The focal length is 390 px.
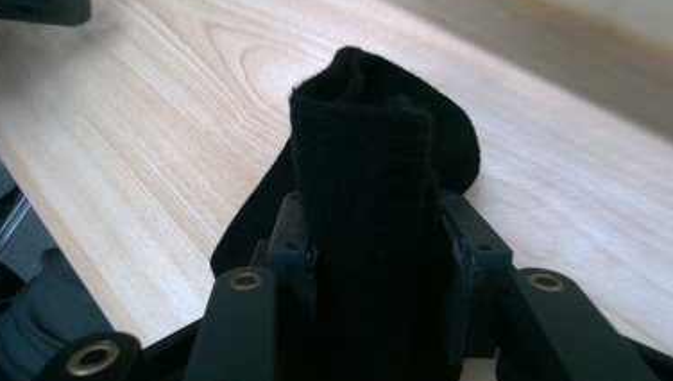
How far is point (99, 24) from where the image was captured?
213mm

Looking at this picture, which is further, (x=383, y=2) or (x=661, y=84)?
(x=383, y=2)

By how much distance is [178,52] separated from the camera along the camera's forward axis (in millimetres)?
186

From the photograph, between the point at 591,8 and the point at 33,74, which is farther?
the point at 33,74

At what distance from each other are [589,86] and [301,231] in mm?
102

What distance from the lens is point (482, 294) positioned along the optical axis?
72 millimetres

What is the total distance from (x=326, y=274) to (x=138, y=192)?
0.13 metres

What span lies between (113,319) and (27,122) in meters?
0.13

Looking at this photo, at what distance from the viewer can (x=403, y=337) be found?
3.11 inches

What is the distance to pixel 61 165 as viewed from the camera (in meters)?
0.20

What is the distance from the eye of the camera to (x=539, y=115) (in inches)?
4.82

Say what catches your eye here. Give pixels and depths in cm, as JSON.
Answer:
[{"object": "folded black sock", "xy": [366, 185], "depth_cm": 7.1}]

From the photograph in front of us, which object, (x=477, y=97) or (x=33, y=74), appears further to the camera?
(x=33, y=74)

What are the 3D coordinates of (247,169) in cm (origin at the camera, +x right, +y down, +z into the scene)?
(-3.6, -0.9, 15.7)

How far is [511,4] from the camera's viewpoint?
0.13 meters

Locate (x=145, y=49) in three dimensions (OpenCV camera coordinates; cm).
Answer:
(-9.6, -7.1, 19.5)

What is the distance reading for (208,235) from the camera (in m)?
0.16

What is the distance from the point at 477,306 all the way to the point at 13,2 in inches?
8.97
